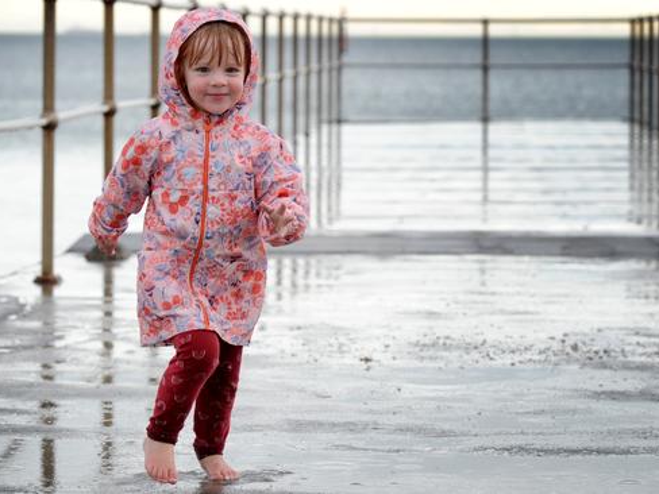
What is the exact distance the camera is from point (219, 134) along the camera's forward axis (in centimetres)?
598

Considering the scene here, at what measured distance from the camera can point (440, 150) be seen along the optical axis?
79.5 ft

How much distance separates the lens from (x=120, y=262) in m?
11.8

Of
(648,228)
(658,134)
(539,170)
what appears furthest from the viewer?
(658,134)

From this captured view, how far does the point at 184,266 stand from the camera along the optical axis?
5940 millimetres

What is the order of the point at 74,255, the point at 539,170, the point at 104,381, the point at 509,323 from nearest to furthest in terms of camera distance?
the point at 104,381 → the point at 509,323 → the point at 74,255 → the point at 539,170

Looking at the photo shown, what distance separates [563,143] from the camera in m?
26.8

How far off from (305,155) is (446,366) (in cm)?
1405

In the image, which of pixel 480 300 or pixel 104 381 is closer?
pixel 104 381

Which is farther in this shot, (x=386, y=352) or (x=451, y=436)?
(x=386, y=352)

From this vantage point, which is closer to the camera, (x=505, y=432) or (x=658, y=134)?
(x=505, y=432)

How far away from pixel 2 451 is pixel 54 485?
492 millimetres

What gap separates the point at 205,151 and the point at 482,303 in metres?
4.32

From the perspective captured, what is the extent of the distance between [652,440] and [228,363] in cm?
106

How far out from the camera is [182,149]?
5.96 meters

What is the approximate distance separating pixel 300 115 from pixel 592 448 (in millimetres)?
45465

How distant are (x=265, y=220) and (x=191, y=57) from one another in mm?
380

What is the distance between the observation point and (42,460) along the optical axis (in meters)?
6.16

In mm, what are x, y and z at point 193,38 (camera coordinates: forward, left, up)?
(5951, 276, 424)

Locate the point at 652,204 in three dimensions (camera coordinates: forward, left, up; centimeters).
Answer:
(1633, -181, 24)

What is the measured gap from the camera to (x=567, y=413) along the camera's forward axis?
7.06 meters

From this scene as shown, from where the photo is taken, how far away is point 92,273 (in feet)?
36.9

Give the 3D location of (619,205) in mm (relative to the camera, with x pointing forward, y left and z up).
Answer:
(16297, -1614, 230)
